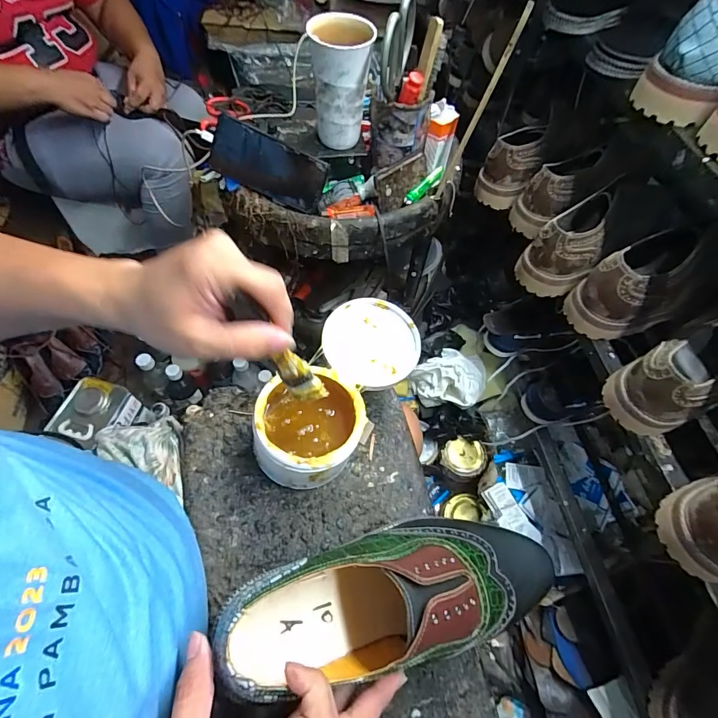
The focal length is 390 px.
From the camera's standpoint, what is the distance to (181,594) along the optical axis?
297 mm

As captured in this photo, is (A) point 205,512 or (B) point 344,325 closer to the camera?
(A) point 205,512

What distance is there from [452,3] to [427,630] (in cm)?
105.1

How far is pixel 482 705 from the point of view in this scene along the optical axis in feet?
1.143

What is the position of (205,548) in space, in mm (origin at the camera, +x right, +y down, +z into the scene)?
(-145, 178, 367)

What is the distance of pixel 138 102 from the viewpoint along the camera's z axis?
0.843 m

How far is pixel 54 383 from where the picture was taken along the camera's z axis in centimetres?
89.9

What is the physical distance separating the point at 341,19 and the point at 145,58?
24.77 inches

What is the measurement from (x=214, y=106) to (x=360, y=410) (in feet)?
1.960

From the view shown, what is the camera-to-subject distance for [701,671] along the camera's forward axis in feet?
1.639

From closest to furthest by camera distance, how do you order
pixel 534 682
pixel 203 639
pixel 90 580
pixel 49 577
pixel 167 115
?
pixel 49 577, pixel 90 580, pixel 203 639, pixel 534 682, pixel 167 115

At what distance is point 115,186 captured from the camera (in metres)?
0.920

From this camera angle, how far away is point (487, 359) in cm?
89.9

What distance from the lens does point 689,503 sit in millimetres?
386

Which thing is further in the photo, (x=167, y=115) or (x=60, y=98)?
(x=167, y=115)

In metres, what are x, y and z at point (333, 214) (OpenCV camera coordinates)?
(-0.037, -0.211, 0.571)

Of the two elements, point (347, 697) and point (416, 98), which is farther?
point (416, 98)

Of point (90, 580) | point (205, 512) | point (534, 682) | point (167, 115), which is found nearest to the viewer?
point (90, 580)

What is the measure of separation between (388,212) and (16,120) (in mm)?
806

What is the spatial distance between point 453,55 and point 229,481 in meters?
0.923

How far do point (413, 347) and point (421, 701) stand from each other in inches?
12.92

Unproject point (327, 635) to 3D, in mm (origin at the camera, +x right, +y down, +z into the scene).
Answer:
(-25, 223, 315)

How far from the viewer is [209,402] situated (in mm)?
439
